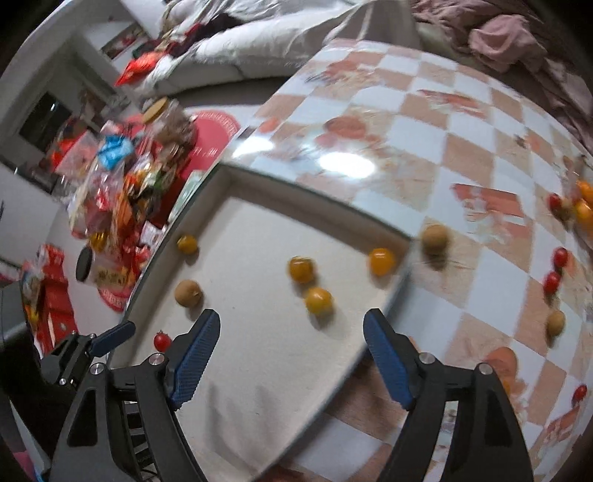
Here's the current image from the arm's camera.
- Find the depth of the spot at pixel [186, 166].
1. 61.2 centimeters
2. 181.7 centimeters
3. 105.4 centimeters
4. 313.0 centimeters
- 1
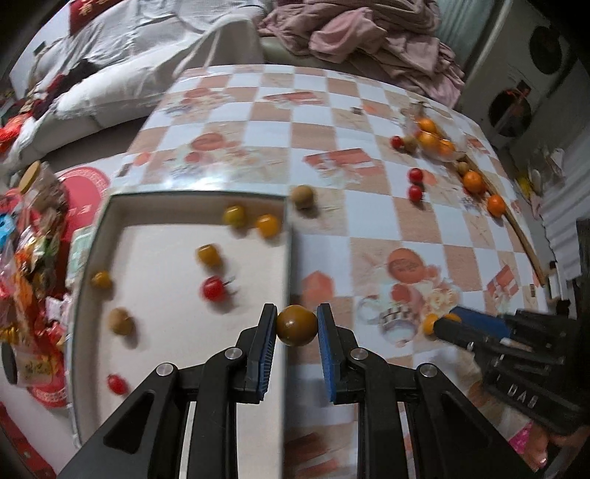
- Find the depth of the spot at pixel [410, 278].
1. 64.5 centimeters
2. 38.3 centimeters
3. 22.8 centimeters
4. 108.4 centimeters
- 3
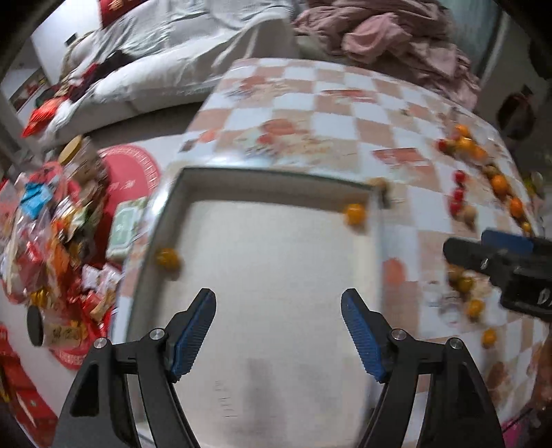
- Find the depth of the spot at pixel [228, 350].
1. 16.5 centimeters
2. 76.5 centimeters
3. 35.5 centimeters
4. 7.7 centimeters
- 1
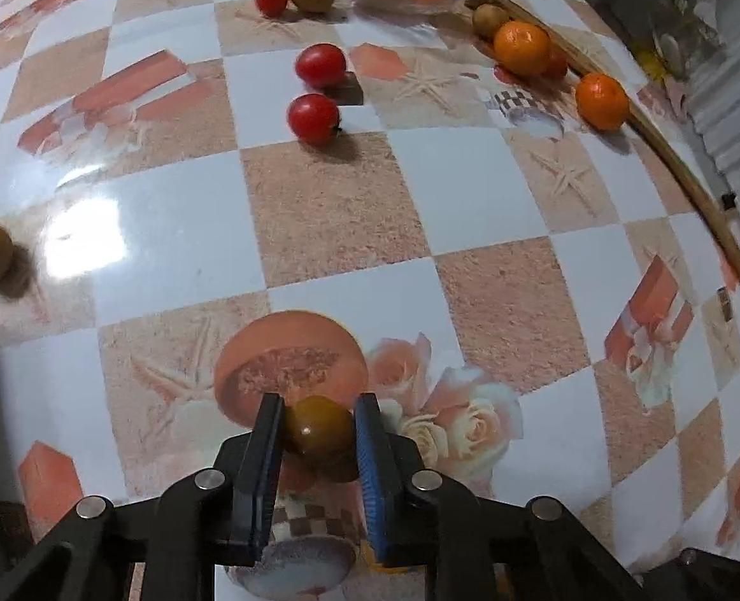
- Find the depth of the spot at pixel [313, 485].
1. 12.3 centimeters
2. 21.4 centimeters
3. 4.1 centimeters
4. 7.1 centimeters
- 1
